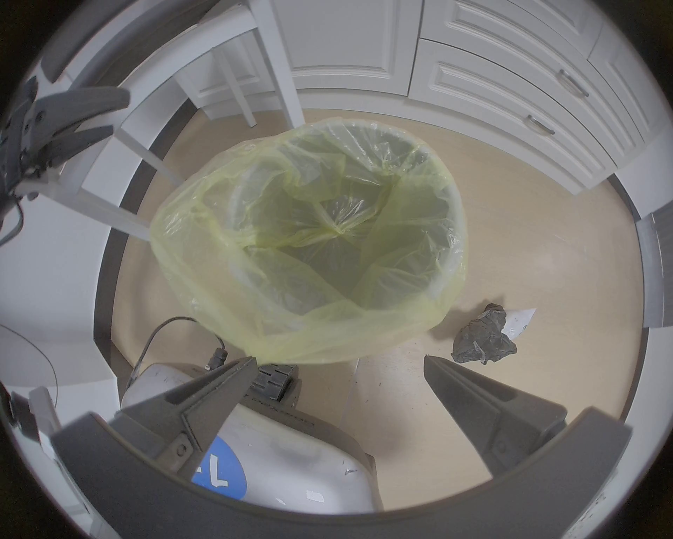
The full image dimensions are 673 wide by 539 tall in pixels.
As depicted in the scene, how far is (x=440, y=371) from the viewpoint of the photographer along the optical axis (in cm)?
7.4

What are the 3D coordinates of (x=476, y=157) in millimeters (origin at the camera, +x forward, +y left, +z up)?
(411, -425, 340)

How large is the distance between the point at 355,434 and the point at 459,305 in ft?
1.20

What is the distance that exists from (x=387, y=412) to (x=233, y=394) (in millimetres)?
391

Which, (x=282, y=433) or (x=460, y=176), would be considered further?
(x=460, y=176)

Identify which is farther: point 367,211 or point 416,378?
point 416,378

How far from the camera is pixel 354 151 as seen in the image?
0.20 metres

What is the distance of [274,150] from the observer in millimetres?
176

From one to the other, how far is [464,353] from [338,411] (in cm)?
27.9

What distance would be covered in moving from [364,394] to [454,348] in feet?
0.67

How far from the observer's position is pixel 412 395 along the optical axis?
323 millimetres

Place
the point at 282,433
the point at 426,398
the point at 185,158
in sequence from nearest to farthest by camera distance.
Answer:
1. the point at 282,433
2. the point at 426,398
3. the point at 185,158

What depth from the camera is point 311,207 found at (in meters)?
0.25

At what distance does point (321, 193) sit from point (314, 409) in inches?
16.58

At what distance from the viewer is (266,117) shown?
512 mm

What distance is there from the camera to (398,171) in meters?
0.20

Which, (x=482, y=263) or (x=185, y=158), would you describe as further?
(x=185, y=158)

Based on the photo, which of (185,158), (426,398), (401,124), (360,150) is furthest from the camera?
(185,158)

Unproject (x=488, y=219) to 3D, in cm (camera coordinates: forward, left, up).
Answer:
(37.6, -39.2, 13.2)

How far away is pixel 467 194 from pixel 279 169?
46.6 cm

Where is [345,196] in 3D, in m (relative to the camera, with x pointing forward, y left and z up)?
(0.253, -0.013, 0.107)

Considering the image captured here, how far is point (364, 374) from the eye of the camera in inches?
13.44

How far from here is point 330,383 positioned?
344mm
